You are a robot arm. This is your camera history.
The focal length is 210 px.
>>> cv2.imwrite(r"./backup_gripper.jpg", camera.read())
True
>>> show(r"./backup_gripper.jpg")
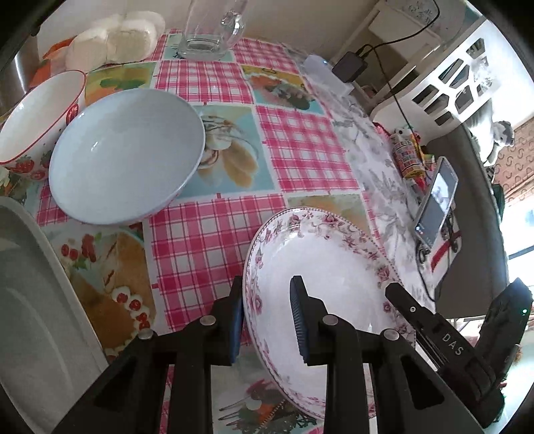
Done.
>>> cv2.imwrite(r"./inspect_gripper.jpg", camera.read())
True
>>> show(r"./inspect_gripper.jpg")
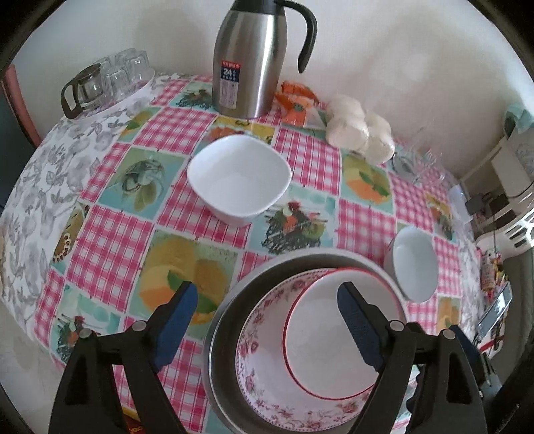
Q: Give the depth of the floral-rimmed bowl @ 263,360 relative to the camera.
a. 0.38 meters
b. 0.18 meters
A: b
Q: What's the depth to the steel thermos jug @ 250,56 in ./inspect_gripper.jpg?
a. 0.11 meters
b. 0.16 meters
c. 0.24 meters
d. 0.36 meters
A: c
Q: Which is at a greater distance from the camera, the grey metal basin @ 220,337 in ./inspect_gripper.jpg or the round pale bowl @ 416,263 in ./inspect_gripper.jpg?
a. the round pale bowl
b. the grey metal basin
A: a
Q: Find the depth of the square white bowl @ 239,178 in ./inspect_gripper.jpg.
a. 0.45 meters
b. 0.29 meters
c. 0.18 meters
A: b
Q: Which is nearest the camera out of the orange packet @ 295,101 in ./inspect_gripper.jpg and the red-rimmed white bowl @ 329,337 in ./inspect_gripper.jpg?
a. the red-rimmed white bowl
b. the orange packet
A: a
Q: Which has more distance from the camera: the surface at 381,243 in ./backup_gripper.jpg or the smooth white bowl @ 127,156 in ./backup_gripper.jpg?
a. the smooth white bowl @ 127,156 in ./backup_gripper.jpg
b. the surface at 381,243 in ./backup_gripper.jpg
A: b
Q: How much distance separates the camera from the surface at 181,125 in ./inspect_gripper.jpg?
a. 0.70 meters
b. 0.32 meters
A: b
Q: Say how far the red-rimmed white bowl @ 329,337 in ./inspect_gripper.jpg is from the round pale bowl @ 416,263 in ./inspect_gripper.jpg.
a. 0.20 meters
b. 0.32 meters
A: a
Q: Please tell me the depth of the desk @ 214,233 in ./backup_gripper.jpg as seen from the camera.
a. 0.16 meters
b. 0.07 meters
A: a
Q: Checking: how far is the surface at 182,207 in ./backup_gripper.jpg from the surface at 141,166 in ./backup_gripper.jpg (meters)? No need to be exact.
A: 0.05 meters
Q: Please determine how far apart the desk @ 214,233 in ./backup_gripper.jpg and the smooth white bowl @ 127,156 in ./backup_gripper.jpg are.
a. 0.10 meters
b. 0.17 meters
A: a
